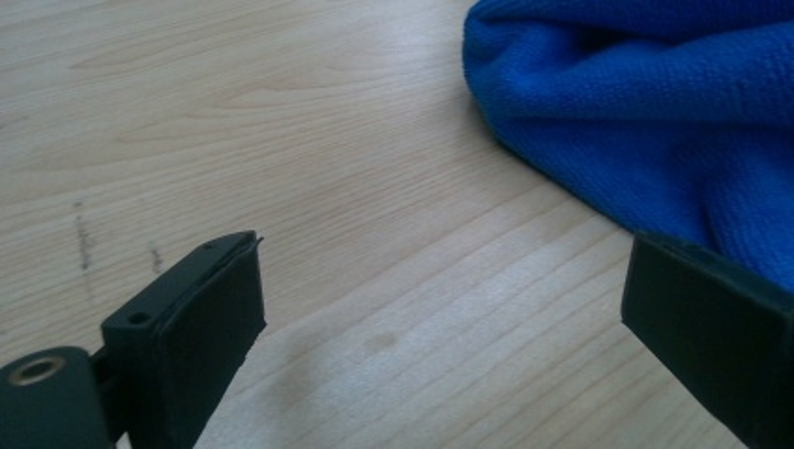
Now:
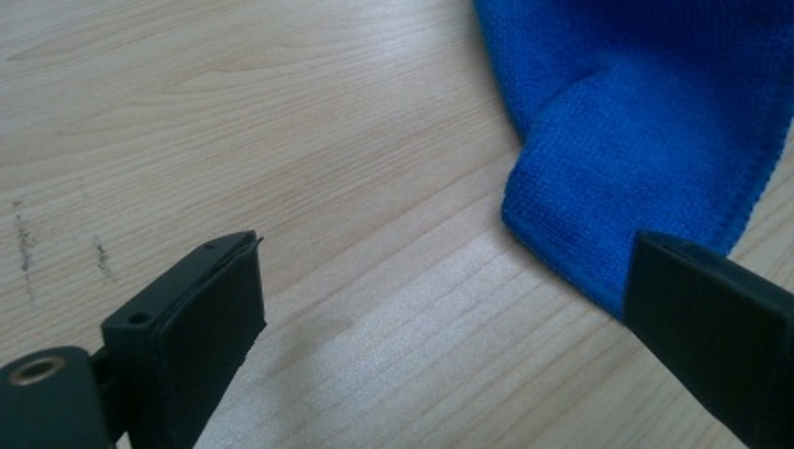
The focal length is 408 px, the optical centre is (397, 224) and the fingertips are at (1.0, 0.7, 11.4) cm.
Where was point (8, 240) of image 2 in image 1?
[69, 239]
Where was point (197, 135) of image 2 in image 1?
[248, 149]
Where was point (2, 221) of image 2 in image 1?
[63, 221]
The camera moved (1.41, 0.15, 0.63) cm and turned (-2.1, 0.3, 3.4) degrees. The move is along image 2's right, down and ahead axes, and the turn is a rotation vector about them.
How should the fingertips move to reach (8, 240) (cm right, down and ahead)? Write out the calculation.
In image 1: (69, 239)
Lens distortion: small
With the camera's turn undone = (69, 239) rotated by (2.1, -0.3, -3.4) degrees = (67, 244)
Shift in x = 67 − 8 = 59 px
Pixels from centre = 67 − 397 = -330 px
Depth = (focal length × move right − pixels from centre × move ahead) ÷ shift = (408 × 1.41 − (-330) × 0.63) ÷ 59 = (575.28 − (-207.9)) ÷ 59 = 783.18 ÷ 59 = 13.3 cm
Right of the camera = (x − centre x) × depth ÷ focal length = (8 − 397) × 13.3 ÷ 408 = -12.7 cm
Down from the camera = (y − centre y) × depth ÷ focal length = (240 − 224) × 13.3 ÷ 408 = 0.5 cm
From the fingertips = (right, down, depth) − fingertips = (-12.7, 0.5, 13.3) − (1.0, 0.7, 11.4) = (-13.7, -0.2, 1.9) cm
Would closing now pinch that exact spot? no
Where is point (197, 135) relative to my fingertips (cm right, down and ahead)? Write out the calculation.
In image 1: (248, 149)
Lens distortion: small
With the camera's turn undone = (248, 149) rotated by (2.1, -0.3, -3.4) degrees = (240, 142)
Shift in x = 240 − 197 = 43 px
Pixels from centre = 240 − 397 = -157 px
Depth = (focal length × move right − pixels from centre × move ahead) ÷ shift = (408 × 1.41 − (-157) × 0.63) ÷ 43 = (575.28 − (-98.91)) ÷ 43 = 674.19 ÷ 43 = 15.7 cm
Right of the camera = (x − centre x) × depth ÷ focal length = (197 − 397) × 15.7 ÷ 408 = -7.7 cm
Down from the camera = (y − centre y) × depth ÷ focal length = (135 − 224) × 15.7 ÷ 408 = -3.4 cm
From the fingertips = (right, down, depth) − fingertips = (-7.7, -3.4, 15.7) − (1.0, 0.7, 11.4) = (-8.7, -4.1, 4.3) cm
Would closing now pinch that exact spot? no
